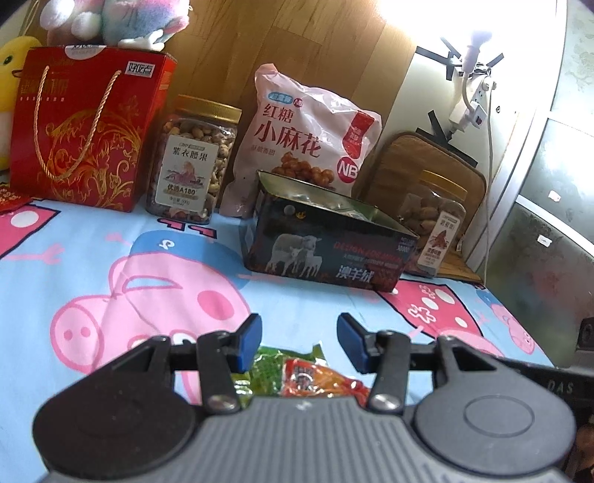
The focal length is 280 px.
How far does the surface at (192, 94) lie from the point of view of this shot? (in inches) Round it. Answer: The surface at (192, 94) is at a depth of 14 in.
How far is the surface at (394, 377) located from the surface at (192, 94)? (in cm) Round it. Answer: The estimated distance from the surface at (192, 94) to the surface at (394, 377) is 45 cm.
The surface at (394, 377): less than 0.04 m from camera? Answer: no
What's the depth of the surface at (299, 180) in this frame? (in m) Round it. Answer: The camera is separated from the surface at (299, 180) by 0.38 m.
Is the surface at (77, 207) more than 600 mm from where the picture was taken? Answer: no
